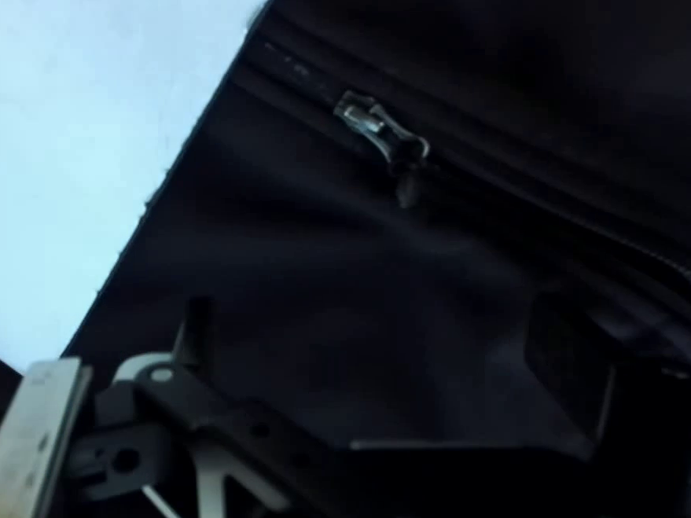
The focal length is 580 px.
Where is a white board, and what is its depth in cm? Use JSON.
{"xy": [45, 72], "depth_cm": 17.1}
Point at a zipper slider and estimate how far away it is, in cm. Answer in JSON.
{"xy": [406, 148], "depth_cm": 16.4}
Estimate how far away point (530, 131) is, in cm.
15.5
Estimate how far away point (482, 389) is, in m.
0.19
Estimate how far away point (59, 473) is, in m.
0.09
